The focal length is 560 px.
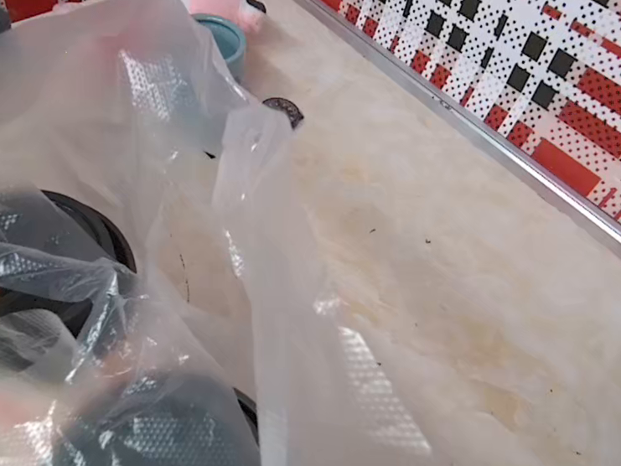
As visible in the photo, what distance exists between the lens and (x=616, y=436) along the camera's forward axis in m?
0.429

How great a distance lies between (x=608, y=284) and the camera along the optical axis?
522 mm

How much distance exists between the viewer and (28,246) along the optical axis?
17.0 cm

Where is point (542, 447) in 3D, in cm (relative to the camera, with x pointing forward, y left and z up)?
(41.2, -15.7, -14.1)

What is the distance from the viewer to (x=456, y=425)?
16.12 inches

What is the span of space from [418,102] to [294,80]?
13.2cm

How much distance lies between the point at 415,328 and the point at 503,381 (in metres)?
0.072

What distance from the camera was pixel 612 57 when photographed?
568mm

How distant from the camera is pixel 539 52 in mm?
614

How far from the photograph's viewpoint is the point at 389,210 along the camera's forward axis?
533mm

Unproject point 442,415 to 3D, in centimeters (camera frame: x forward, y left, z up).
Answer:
(41.2, -9.1, -12.3)

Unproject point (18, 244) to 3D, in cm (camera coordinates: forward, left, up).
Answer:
(16.9, 9.5, -0.3)

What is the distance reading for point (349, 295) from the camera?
1.525ft

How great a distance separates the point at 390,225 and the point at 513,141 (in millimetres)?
223

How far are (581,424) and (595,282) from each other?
5.26 inches

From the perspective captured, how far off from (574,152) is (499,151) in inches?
2.63

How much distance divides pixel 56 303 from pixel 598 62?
55.0 cm

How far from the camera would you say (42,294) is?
6.56 inches
